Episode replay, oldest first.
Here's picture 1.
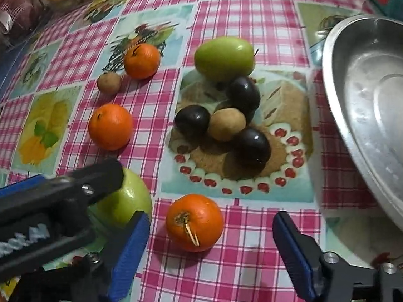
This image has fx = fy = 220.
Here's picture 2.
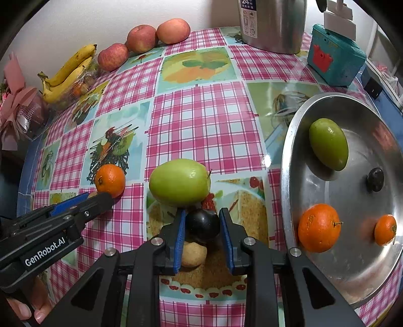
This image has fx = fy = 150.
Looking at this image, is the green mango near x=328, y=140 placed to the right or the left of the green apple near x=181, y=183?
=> right
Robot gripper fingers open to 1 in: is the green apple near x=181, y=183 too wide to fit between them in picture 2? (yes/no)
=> yes
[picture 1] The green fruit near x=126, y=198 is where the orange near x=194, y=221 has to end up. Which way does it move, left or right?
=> left
